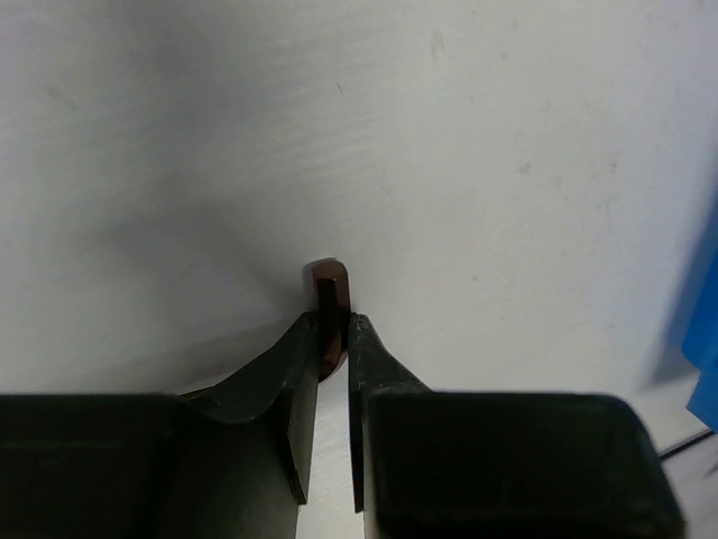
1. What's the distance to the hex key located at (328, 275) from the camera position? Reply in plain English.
Roughly 13.8 cm from the viewpoint.
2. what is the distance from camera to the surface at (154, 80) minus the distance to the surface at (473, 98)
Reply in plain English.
Something like -2.8 cm.
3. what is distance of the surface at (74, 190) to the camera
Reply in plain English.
Its depth is about 10.3 cm.
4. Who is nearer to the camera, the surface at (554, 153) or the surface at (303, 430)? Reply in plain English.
The surface at (303, 430) sits closer.
